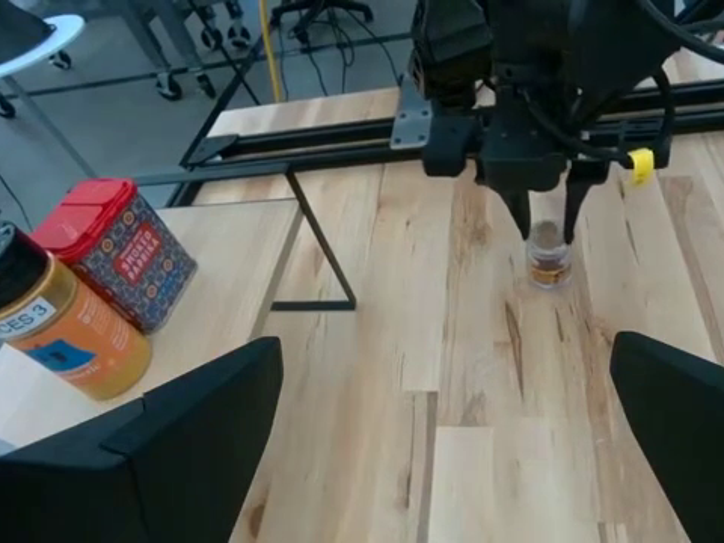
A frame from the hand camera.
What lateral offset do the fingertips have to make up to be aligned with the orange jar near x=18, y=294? left by 19.7cm
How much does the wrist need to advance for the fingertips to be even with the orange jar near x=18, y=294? 11.9cm
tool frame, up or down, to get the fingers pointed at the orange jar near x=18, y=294 down
